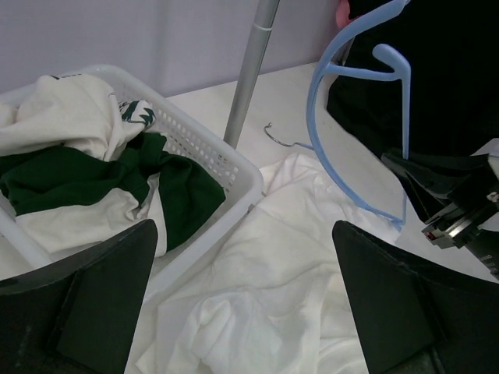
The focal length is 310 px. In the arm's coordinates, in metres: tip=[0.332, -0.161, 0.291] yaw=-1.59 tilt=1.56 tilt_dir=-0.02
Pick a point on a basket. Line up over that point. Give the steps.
Basket: pixel (189, 139)
Going straight down, the gripper lands at: (209, 337)
Gap right in the picture ≈ -0.057 m
Gap up in the picture ≈ 0.267 m
Picture right, in the arm's axes = (cos(yaw), sin(yaw)) = (cos(-1.59), sin(-1.59)) = (-0.019, -1.000)
Picture up, in the arm's axes = (-sin(yaw), cos(yaw)) = (1.000, -0.019)
Move = gap right × picture right + gap up × picture up = -0.057 × (-0.019, -1.000) + 0.267 × (1.000, -0.019) = (0.268, 0.052) m
New position = tip + move = (0.332, -0.161) + (0.268, 0.052) = (0.600, -0.109) m
Distance to move = √(0.268² + 0.052²) = 0.273 m
Already lined up (within 0.02 m)? 0.273 ≥ 0.02, so no
